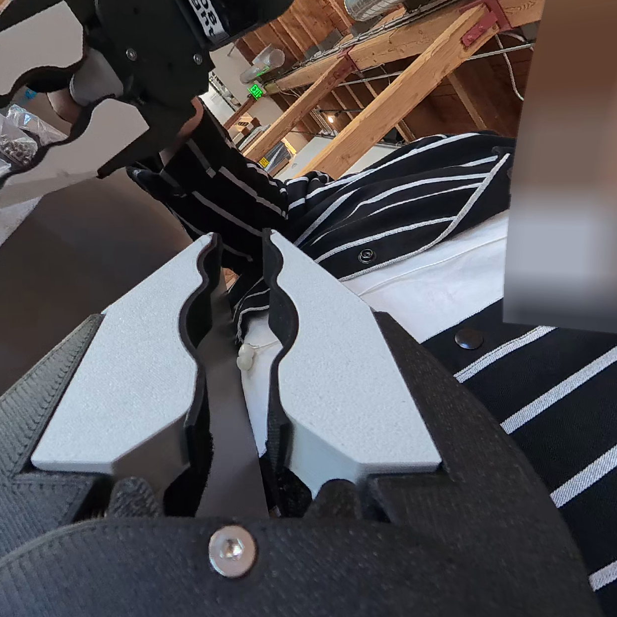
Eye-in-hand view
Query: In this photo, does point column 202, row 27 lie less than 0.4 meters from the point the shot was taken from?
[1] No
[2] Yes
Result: 2
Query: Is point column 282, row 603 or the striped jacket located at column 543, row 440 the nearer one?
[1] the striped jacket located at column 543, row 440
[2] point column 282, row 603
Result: 2
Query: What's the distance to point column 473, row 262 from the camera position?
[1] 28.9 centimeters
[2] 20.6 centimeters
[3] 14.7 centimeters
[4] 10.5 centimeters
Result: 1
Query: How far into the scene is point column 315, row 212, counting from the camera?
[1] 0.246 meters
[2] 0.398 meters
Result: 2
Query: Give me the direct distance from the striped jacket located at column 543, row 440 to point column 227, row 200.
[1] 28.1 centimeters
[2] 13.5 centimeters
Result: 1
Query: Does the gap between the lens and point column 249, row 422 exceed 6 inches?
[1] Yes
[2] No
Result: 1
